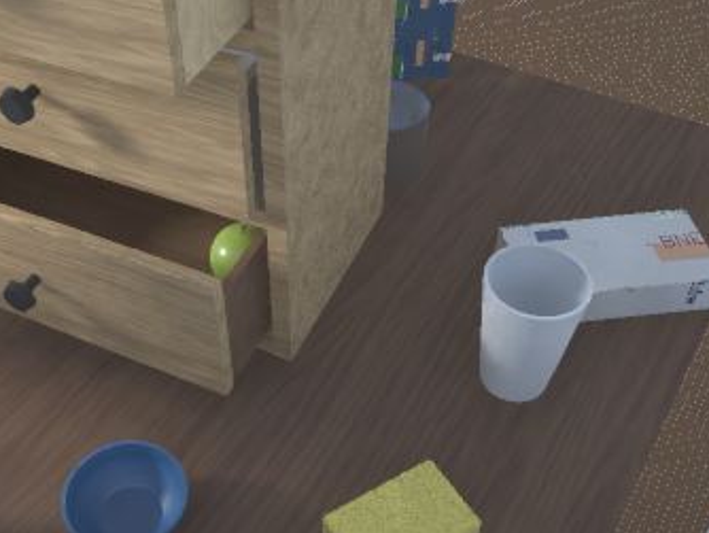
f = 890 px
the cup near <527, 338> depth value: 67cm
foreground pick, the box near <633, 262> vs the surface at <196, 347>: the surface at <196, 347>
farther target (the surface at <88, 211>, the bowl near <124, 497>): the surface at <88, 211>
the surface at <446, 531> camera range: 62cm
